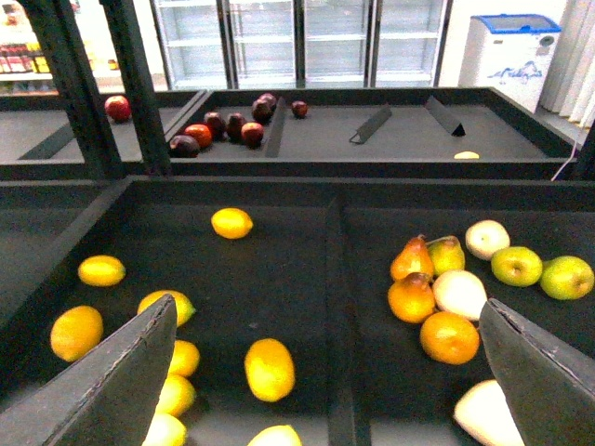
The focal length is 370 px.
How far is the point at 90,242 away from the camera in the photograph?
755 mm

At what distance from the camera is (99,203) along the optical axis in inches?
32.85

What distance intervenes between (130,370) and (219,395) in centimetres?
48.0

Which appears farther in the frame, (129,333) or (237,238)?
(237,238)

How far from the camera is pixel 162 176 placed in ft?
3.12

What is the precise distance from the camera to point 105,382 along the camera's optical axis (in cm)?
6.8

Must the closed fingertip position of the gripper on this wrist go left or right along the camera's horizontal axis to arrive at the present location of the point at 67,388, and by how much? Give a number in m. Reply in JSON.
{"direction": "left", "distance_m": 0.049}

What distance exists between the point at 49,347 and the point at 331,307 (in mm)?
460

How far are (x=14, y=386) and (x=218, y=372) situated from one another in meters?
0.30

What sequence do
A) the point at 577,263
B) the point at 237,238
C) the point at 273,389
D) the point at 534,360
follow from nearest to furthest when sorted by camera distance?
the point at 534,360, the point at 273,389, the point at 577,263, the point at 237,238

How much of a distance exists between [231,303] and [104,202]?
0.42m

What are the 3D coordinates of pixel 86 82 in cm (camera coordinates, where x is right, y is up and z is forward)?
(-46.3, 31.9, 80.5)

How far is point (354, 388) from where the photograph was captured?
468 mm

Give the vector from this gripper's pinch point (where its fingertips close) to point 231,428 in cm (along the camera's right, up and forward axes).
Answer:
(-9.1, -23.3, 36.5)

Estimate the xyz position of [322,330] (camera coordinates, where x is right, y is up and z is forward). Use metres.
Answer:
(0.040, -0.169, 0.608)

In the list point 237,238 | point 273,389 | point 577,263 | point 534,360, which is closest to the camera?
point 534,360

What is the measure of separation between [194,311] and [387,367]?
1.074 feet

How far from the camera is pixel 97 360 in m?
0.07

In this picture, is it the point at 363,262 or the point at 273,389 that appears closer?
the point at 273,389

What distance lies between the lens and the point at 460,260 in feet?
2.15

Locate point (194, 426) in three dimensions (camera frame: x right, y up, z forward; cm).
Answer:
(-13.1, -25.4, 46.7)

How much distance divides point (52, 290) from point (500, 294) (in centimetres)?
78.8

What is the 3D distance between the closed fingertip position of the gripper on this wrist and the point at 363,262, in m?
0.65

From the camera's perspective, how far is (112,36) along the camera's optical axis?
774 millimetres

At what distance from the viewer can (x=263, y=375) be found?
0.48 metres

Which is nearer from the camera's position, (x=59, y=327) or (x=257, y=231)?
(x=59, y=327)

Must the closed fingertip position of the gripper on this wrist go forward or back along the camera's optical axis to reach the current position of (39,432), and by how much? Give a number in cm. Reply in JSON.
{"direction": "back", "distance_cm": 4.3}
